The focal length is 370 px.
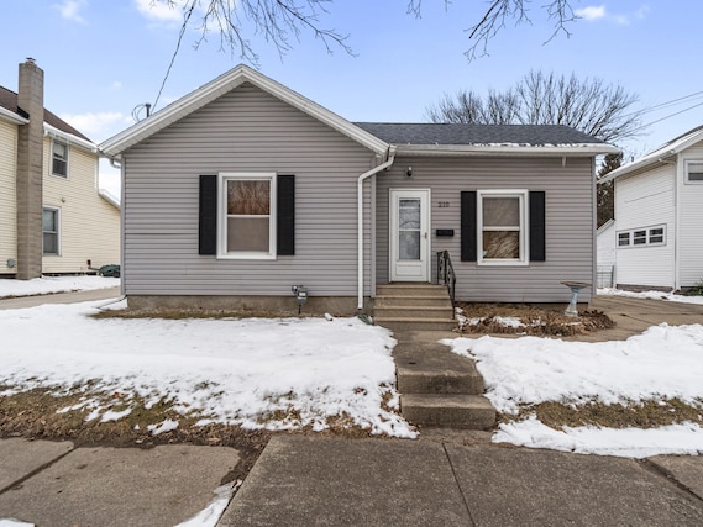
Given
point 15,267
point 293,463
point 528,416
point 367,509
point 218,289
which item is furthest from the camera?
point 15,267

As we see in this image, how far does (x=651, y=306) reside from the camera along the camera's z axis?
880cm

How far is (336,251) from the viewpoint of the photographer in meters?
6.92

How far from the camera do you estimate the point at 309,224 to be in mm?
6951

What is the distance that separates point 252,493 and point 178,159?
6371 mm

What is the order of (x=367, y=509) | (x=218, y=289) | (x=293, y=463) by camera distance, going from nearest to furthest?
(x=367, y=509) < (x=293, y=463) < (x=218, y=289)

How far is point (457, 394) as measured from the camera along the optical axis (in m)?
3.48

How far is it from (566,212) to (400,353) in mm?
5424

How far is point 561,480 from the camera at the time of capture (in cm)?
232

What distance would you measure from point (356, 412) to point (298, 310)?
154 inches

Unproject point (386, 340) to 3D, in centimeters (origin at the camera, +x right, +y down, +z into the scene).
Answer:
(47, 104, 509)

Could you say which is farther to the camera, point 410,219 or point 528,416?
point 410,219

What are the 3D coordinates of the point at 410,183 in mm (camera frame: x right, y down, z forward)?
(1241, -1675, 7775)

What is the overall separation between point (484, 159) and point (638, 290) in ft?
31.7

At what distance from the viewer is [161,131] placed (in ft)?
22.9

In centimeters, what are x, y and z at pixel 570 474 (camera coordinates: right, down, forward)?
(142, 137, 240)

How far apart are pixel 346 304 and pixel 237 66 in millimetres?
4648

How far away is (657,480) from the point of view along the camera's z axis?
2346 millimetres

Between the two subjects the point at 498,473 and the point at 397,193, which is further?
the point at 397,193

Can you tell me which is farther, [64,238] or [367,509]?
[64,238]

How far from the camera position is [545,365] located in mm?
3781

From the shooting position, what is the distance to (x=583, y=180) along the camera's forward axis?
7580mm

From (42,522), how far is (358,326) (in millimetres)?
4334
